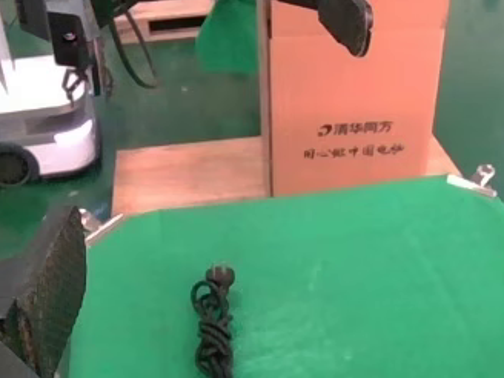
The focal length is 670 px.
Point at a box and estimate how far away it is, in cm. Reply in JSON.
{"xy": [348, 106], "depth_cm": 166.1}
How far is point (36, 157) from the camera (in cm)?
227.5
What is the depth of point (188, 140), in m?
2.48
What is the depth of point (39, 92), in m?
2.22
